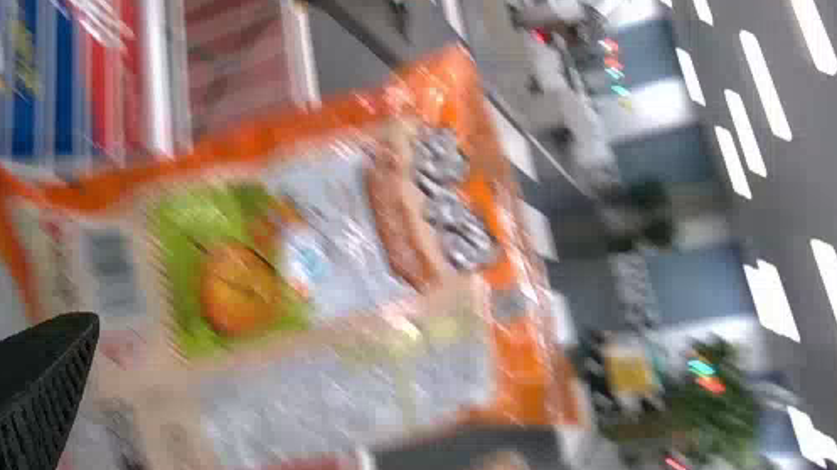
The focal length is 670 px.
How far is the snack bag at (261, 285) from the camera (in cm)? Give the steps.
Physical size ~ 12.5 cm
Endpoints: (226, 135), (302, 458)
Size in pixels = sqrt((302 - 226)**2 + (458 - 135)**2) = 332 px
Distance = focal length * physical size / size in pixels = 670 * 12.5 / 332 = 25.2 cm
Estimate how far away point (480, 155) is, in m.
0.267
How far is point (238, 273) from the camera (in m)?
0.250
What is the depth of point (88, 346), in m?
0.151
